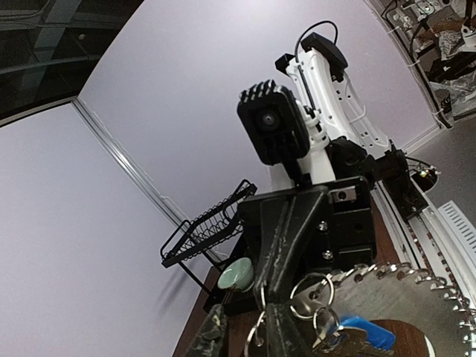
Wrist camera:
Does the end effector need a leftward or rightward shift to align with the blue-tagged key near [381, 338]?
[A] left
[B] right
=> [B]
